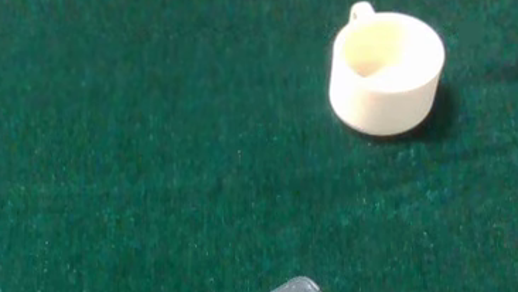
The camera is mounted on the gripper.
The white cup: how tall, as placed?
~3.8 cm

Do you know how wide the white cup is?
~5.4 cm

